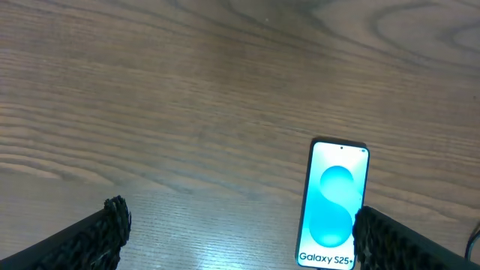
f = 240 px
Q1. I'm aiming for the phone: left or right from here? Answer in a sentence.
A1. The side of the gripper that the phone is on is the right.

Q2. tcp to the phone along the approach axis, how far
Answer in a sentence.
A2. Only counting the approach direction, the phone is forward of the fingertip plane by 7.0 inches.

